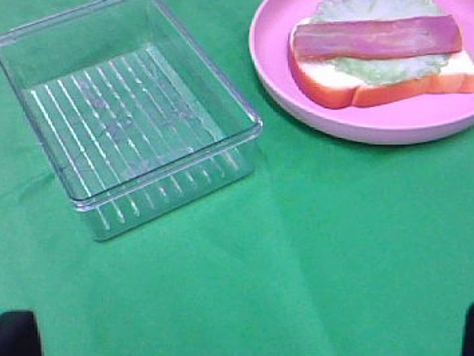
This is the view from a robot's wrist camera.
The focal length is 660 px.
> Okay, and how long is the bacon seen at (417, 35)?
Approximately 12.7 centimeters.
